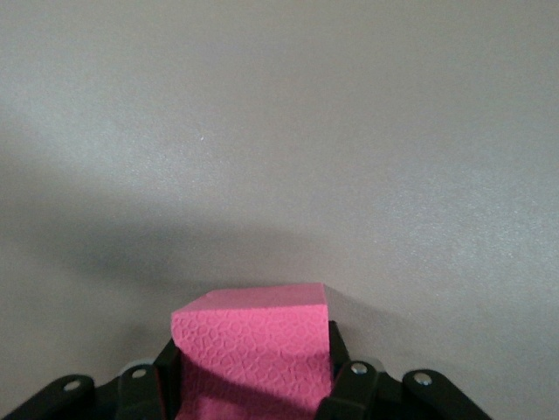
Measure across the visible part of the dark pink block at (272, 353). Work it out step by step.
Physical span ≈ 5.5 cm
Endpoints: (183, 359), (328, 350)
Span in the image = √((328 − 183)² + (359 − 350)²) = 145 px
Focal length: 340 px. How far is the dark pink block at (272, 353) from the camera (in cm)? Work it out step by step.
Distance from the camera = focal length × physical span ÷ span in the image = 340 × 5.5 ÷ 145 = 12.9 cm
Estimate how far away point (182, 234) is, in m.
0.194
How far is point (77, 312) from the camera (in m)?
0.198
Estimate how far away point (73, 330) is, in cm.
19.7
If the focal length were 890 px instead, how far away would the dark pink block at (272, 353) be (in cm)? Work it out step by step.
Distance from the camera = focal length × physical span ÷ span in the image = 890 × 5.5 ÷ 145 = 33.8 cm
